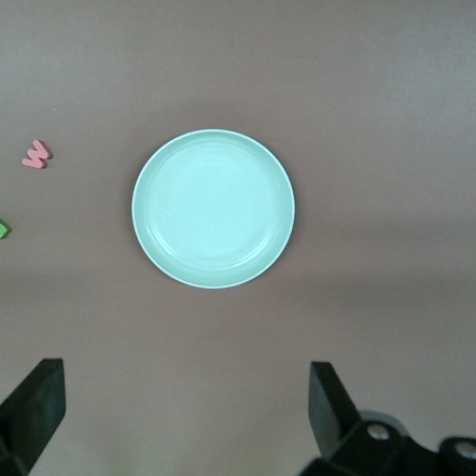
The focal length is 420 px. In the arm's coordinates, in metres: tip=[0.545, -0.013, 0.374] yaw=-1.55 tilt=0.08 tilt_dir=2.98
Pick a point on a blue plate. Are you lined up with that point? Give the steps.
Blue plate: pixel (213, 196)
Spot straight below the gripper: (210, 211)
Offset right in the image ≈ 0.004 m
Offset up in the image ≈ 0.019 m
Image right, in the arm's axes = (cos(yaw), sin(yaw)) = (cos(-1.55), sin(-1.55)) = (0.021, -1.000)
Image up, in the arm's axes = (-sin(yaw), cos(yaw)) = (1.000, 0.021)
Move = offset right * image right + offset up * image up = 0.004 * (0.021, -1.000) + 0.019 * (1.000, 0.021) = (0.019, -0.004) m
New position = tip + move = (0.545, -0.013) + (0.019, -0.004) = (0.564, -0.017) m
Length of the move = sqrt(0.019^2 + (-0.004)^2) = 0.019 m
Lined up (within 0.02 m)? 0.019 < 0.02, so yes
